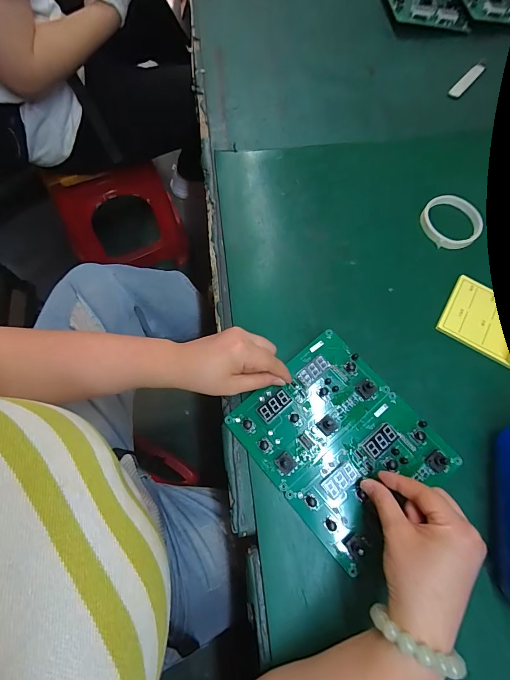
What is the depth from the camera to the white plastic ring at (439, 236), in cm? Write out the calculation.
Opposite edges: (419, 222), (483, 222)
Real size parallel to the image plane ~ 9.8 cm
Size in the image = 483 - 419 = 64 px
Focal length ~ 340 px
Distance from the camera = focal length * real size / size in the image = 340 * 9.8 / 64 = 52.1 cm
